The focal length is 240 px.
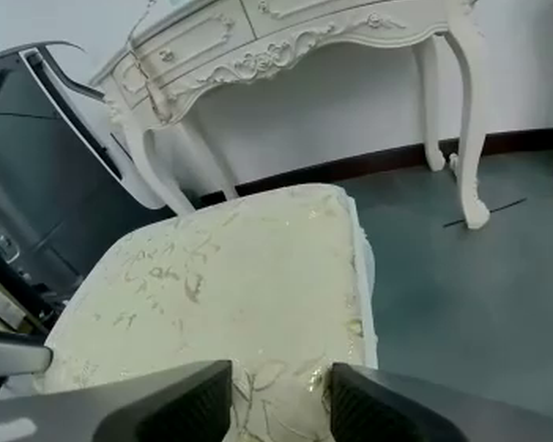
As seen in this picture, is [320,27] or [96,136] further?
[96,136]

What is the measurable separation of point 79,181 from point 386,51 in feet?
3.85

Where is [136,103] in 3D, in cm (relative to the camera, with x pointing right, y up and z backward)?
(-41.2, 35.7, -62.5)

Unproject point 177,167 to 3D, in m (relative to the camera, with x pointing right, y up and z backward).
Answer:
(-0.521, 0.288, -1.211)

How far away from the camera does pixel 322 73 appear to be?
0.86m

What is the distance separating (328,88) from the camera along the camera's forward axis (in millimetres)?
899

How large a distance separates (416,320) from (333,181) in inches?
30.48

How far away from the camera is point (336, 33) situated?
444 mm

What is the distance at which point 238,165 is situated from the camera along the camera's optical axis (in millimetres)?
1212

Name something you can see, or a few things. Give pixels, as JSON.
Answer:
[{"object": "grey floor", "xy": [538, 313]}]

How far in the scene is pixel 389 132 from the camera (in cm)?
95.1

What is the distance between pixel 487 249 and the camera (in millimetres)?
556

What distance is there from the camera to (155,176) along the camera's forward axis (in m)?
0.78

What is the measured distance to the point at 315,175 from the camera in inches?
45.18

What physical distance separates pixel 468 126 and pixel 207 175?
109.8 cm

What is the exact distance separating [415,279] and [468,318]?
177 mm

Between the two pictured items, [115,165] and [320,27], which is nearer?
[320,27]

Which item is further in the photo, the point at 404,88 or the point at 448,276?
the point at 404,88
